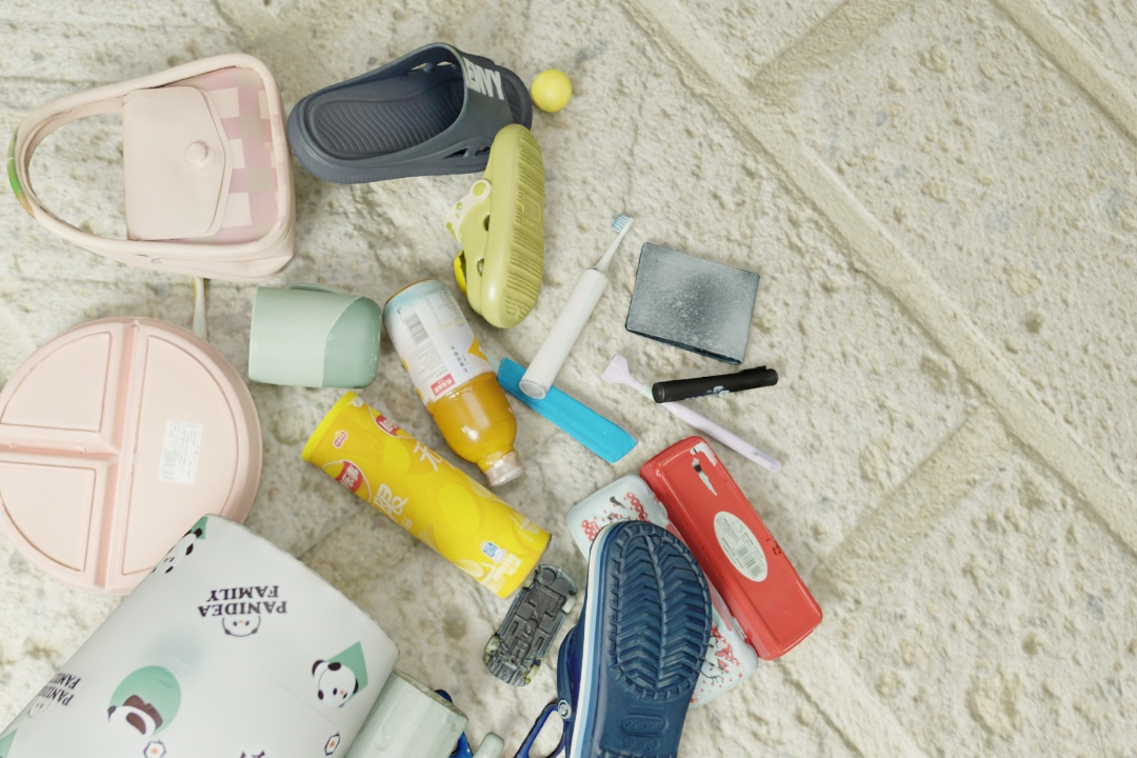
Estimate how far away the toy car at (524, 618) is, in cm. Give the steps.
Edges: (561, 570), (499, 679)
Real size across the view ~ 10.6 cm
Apparent size = sqrt((561 - 499)**2 + (679 - 570)**2) = 125 px
Focal length ~ 970 px
Distance from the camera = focal length * real size / apparent size = 970 * 10.6 / 125 = 82.3 cm
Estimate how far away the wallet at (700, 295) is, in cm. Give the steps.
Edges: (633, 287), (751, 320)
Real size across the view ~ 11.8 cm
Apparent size = sqrt((751 - 633)**2 + (320 - 287)**2) = 123 px
Distance from the camera = focal length * real size / apparent size = 970 * 11.8 / 123 = 93.1 cm
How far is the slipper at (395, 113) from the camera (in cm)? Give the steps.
Edges: (287, 125), (532, 102)
Real size across the view ~ 22.3 cm
Apparent size = sqrt((532 - 287)**2 + (125 - 102)**2) = 246 px
Distance from the camera = focal length * real size / apparent size = 970 * 22.3 / 246 = 87.9 cm
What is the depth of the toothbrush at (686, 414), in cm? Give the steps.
Edges: (609, 361), (776, 472)
Real size across the view ~ 18.6 cm
Apparent size = sqrt((776 - 609)**2 + (472 - 361)**2) = 201 px
Distance from the camera = focal length * real size / apparent size = 970 * 18.6 / 201 = 89.8 cm
